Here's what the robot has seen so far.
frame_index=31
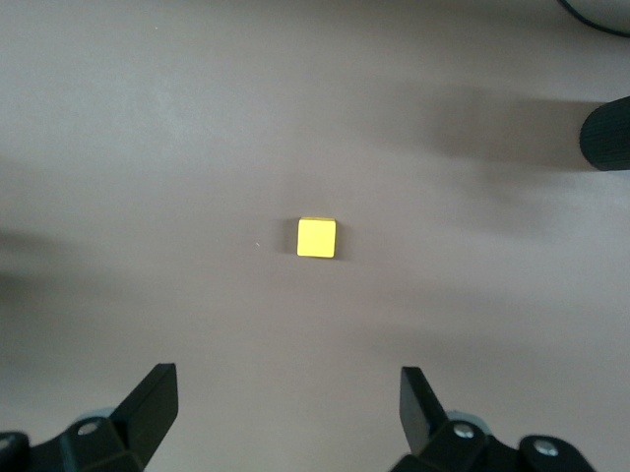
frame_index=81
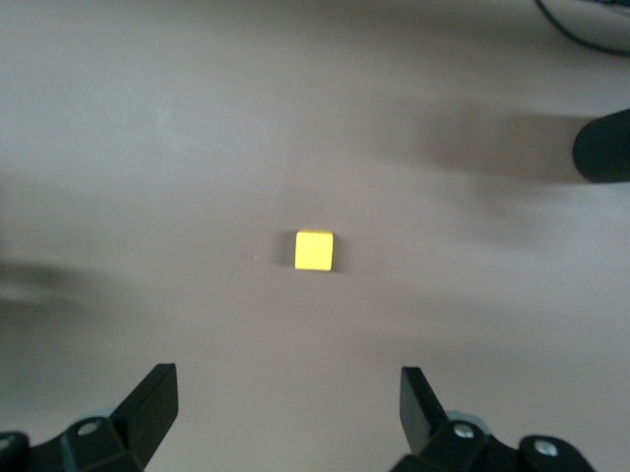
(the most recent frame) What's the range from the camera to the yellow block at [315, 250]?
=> 0.518 metres
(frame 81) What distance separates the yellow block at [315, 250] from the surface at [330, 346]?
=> 0.166 metres
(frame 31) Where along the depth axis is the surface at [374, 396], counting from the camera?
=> 0.598 metres
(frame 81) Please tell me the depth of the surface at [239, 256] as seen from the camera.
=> 0.574 metres
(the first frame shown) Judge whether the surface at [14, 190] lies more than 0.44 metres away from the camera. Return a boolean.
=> true
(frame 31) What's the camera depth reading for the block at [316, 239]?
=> 0.514 metres
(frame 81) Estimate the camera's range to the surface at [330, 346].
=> 0.586 metres
